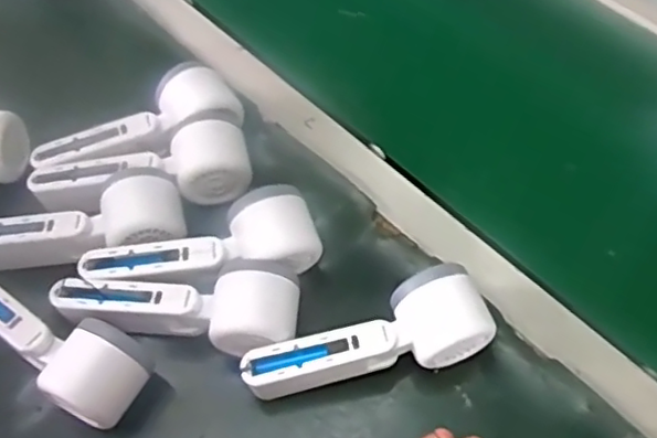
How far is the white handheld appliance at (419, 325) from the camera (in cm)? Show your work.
Endpoints: (255, 397), (480, 293)
Real size ≈ 16.8 cm
Apparent size = √((480 - 255)² + (397 - 293)²) = 248 px
Focal length ≈ 700 px
Distance = focal length · real size / apparent size = 700 · 16.8 / 248 = 47.4 cm
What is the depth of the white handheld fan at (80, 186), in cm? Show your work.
Endpoints: (39, 201), (247, 149)
Real size ≈ 16.9 cm
Apparent size = √((247 - 39)² + (201 - 149)²) = 214 px
Distance = focal length · real size / apparent size = 700 · 16.9 / 214 = 55.3 cm
